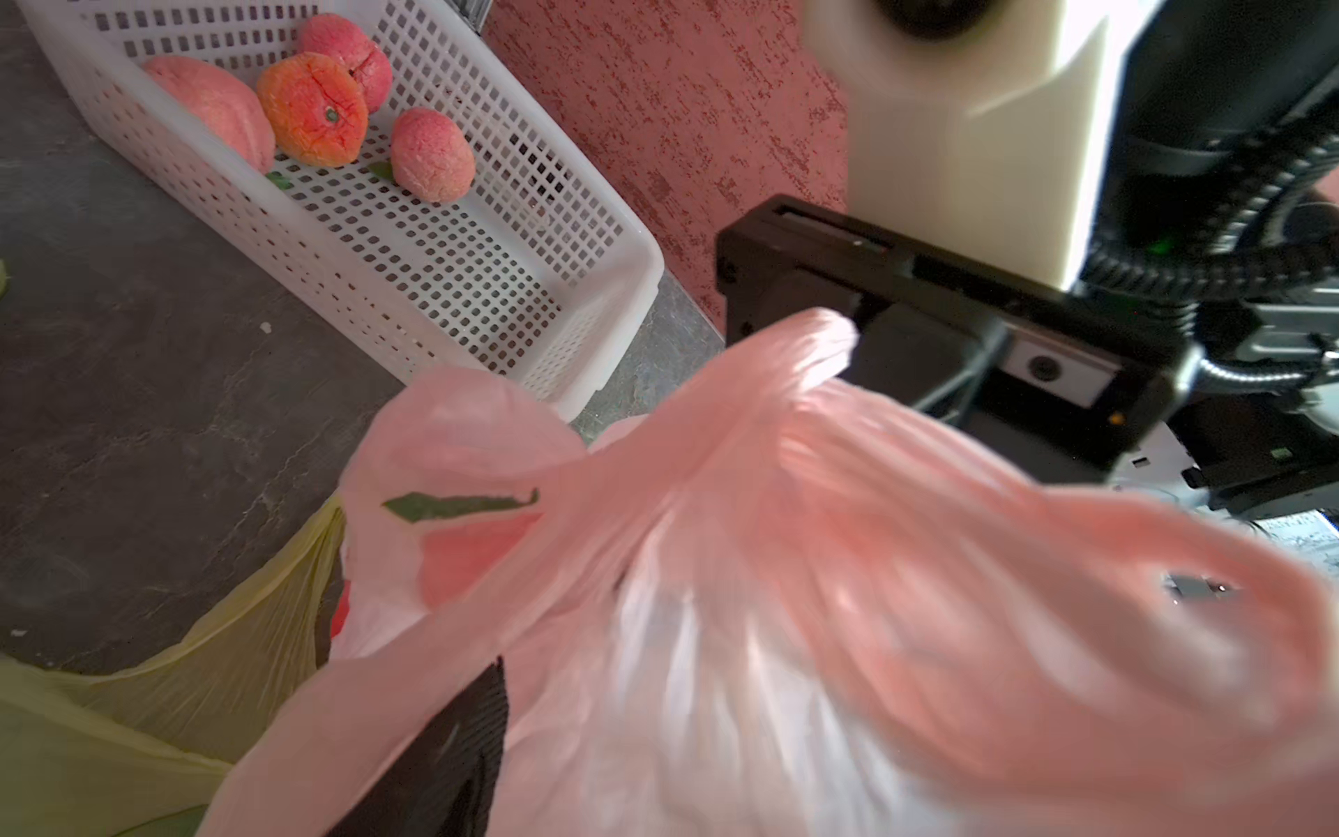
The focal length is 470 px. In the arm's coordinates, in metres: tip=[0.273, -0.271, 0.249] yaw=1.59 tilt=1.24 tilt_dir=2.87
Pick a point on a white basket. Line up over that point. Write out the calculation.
White basket: pixel (509, 283)
Spot straight below the gripper: (366, 756)
Gap right in the image ≈ -0.002 m
Gap up in the image ≈ 0.343 m
Image right, in the arm's axes = (cos(yaw), sin(yaw)) = (cos(1.59), sin(1.59)) = (-0.019, 1.000)
Image up, in the arm's axes = (-sin(yaw), cos(yaw)) = (-1.000, -0.019)
Move = gap right × image right + gap up × image up = -0.002 × (-0.019, 1.000) + 0.343 × (-1.000, -0.019) = (-0.343, -0.009) m
Goal = tip + move = (0.273, -0.271) + (-0.343, -0.009) = (-0.070, -0.280) m
Length of the move = √((-0.343)² + (-0.009)²) = 0.343 m
Lined up already (within 0.02 m)? 0.343 ≥ 0.02, so no
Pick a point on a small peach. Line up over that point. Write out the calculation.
Small peach: pixel (309, 91)
Spot straight below the gripper: (366, 756)
Gap right in the image ≈ -0.172 m
Gap up in the image ≈ 0.336 m
Image right, in the arm's axes = (cos(yaw), sin(yaw)) = (cos(1.59), sin(1.59)) = (-0.019, 1.000)
Image up, in the arm's axes = (-sin(yaw), cos(yaw)) = (-1.000, -0.019)
Move = gap right × image right + gap up × image up = -0.172 × (-0.019, 1.000) + 0.336 × (-1.000, -0.019) = (-0.333, -0.178) m
Goal = tip + move = (0.273, -0.271) + (-0.333, -0.178) = (-0.060, -0.449) m
Length of the move = √((-0.333)² + (-0.178)²) = 0.378 m
Lined up already (within 0.02 m)? 0.378 ≥ 0.02, so no
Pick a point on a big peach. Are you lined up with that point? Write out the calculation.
Big peach: pixel (211, 94)
Spot straight below the gripper: (366, 756)
Gap right in the image ≈ -0.196 m
Gap up in the image ≈ 0.274 m
Image right, in the arm's axes = (cos(yaw), sin(yaw)) = (cos(1.59), sin(1.59)) = (-0.019, 1.000)
Image up, in the arm's axes = (-sin(yaw), cos(yaw)) = (-1.000, -0.019)
Move = gap right × image right + gap up × image up = -0.196 × (-0.019, 1.000) + 0.274 × (-1.000, -0.019) = (-0.270, -0.201) m
Goal = tip + move = (0.273, -0.271) + (-0.270, -0.201) = (0.003, -0.472) m
Length of the move = √((-0.270)² + (-0.201)²) = 0.337 m
Lined up (within 0.02 m)? 0.337 ≥ 0.02, so no
